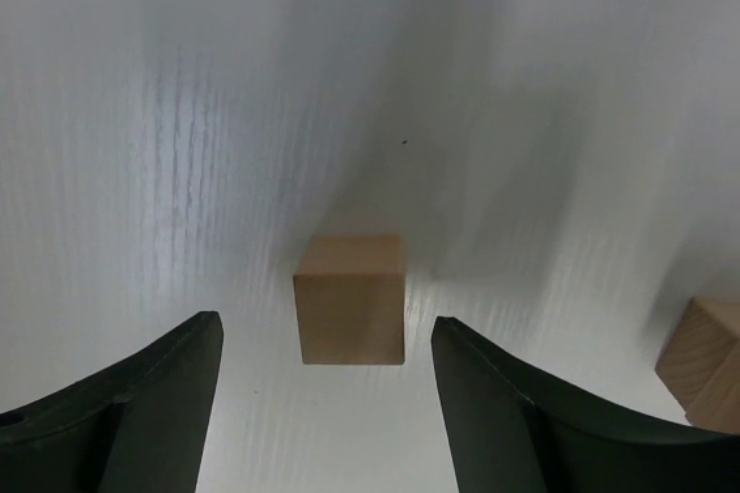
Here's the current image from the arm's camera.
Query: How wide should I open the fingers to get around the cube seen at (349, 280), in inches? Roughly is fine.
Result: 1 inch
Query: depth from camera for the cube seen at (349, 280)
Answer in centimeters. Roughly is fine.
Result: 14 centimeters
